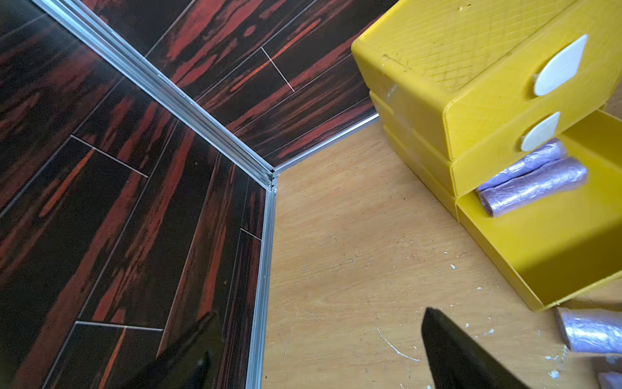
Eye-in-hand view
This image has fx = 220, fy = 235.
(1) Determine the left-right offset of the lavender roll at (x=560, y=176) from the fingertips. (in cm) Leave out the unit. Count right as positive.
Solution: 29.3
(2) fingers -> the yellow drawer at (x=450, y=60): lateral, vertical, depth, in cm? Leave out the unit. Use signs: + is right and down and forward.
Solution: (12.1, -10.3, 17.0)
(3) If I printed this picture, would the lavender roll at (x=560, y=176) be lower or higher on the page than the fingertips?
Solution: higher
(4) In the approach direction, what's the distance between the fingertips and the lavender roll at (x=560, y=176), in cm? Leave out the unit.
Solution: 18.3
